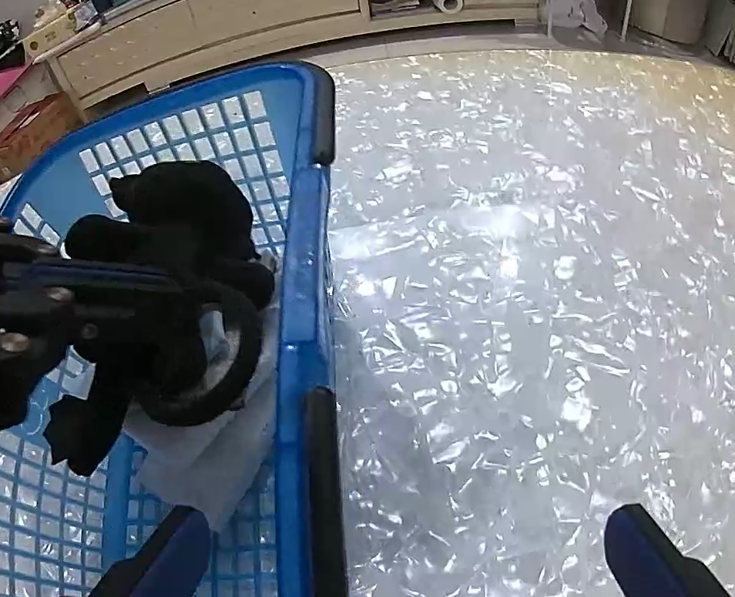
1. Depth difference? pixel 528,134 vs. pixel 226,587. (in metres)
Depth difference is 0.176 m.
2. Depth difference? pixel 414,239 vs. pixel 68,313. (in metres)
Depth difference is 0.211 m.
3. Depth difference? pixel 403,142 vs. pixel 494,354. (in metres)
Depth difference is 0.129 m.
